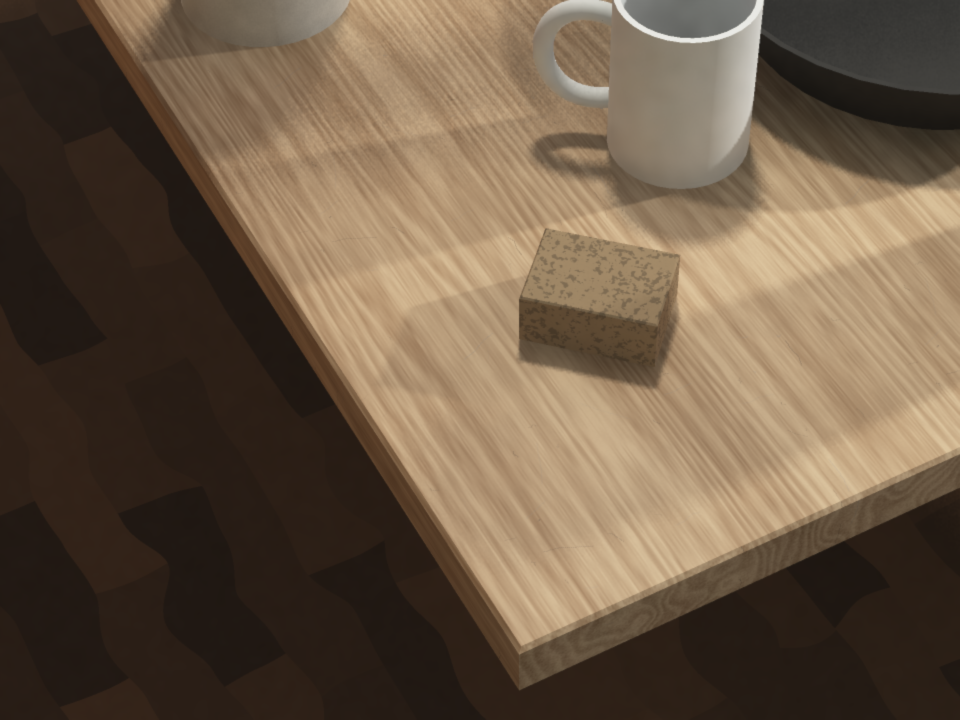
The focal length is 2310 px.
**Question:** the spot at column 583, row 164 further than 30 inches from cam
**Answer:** yes

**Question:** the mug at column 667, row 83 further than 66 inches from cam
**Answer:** no

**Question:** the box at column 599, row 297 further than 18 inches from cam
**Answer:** yes

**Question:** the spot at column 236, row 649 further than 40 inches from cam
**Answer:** yes

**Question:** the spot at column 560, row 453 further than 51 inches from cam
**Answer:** no

